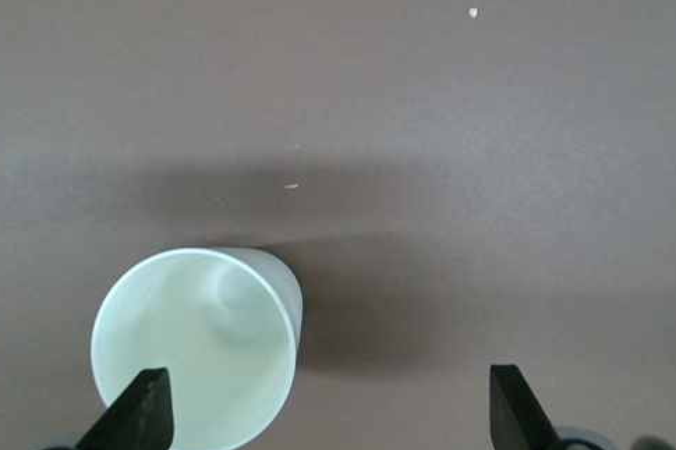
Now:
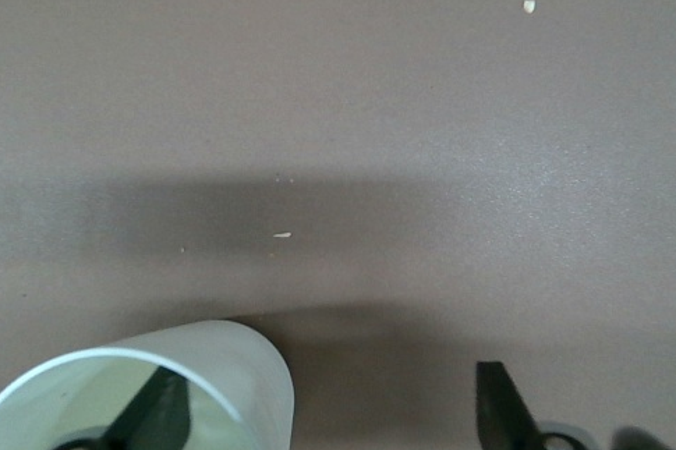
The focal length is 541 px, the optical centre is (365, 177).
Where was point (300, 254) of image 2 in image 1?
[305, 200]
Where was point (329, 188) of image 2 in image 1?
[326, 151]
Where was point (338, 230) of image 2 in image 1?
[332, 182]
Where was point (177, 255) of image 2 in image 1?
[214, 203]
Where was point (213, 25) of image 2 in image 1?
[236, 29]
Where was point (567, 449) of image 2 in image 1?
on the gripper
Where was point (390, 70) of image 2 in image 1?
[370, 62]
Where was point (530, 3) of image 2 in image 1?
[474, 10]
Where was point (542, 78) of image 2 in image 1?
[484, 67]
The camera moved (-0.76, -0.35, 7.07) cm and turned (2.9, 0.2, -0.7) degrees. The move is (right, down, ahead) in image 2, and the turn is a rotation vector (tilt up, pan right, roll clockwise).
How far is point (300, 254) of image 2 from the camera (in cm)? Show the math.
Same point in image 1: (305, 200)
Lens distortion: small
With the camera's turn undone = (305, 200) rotated by (-2.9, -0.2, 0.7) degrees = (302, 227)
Shift in y = 227 - 254 = -27 px
Pixels from centre = 227 - 177 = 50 px
Depth = (focal length × move down - pixels from centre × move ahead) / shift = (541 × (-0.35) - 50 × 7.07) / (-27) = (-189.35 - 353.5) / (-27) = -542.85 / (-27) = 20.1 cm
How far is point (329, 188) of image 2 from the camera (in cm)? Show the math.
Same point in image 1: (326, 151)
Lens distortion: small
With the camera's turn undone = (326, 151) rotated by (-2.9, -0.2, 0.7) degrees = (324, 178)
Shift in y = 178 - 188 = -10 px
Pixels from centre = 178 - 177 = 1 px
Depth = (focal length × move down - pixels from centre × move ahead) / shift = (541 × (-0.35) - 1 × 7.07) / (-10) = (-189.35 - 7.07) / (-10) = -196.42 / (-10) = 19.6 cm
